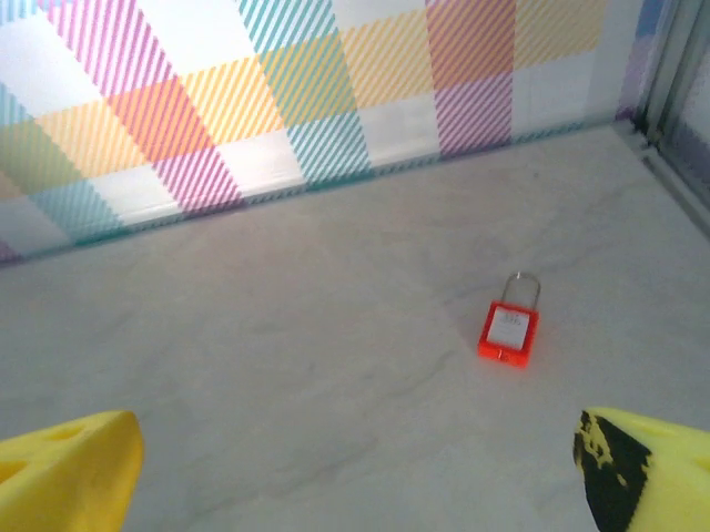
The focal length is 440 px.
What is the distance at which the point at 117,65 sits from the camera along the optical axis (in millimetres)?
440

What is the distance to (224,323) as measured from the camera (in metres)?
0.435

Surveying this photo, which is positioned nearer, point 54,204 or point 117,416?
point 117,416

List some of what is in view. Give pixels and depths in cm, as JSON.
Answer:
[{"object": "steel shackle", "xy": [537, 294], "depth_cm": 37.9}, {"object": "checked wall", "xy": [277, 111], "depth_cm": 48.8}]

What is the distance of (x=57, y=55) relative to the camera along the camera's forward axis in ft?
1.412

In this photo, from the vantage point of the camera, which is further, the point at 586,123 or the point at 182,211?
the point at 182,211

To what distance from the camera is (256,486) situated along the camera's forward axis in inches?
12.97

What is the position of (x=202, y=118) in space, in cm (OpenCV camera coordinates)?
(-16.6, -16.8, 48.8)

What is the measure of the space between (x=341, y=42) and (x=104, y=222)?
1.294 feet

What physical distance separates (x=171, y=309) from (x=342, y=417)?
229 millimetres

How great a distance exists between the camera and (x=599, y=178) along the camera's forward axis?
1.463ft

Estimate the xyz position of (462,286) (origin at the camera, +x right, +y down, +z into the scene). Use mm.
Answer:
(103, 18, 401)

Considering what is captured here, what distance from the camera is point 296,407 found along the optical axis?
0.362 metres

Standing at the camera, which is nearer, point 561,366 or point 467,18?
point 561,366

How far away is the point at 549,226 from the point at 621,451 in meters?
0.381

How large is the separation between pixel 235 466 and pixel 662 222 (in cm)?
43.1

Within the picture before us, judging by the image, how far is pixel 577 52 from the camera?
0.462 m

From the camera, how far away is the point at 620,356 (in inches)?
13.02
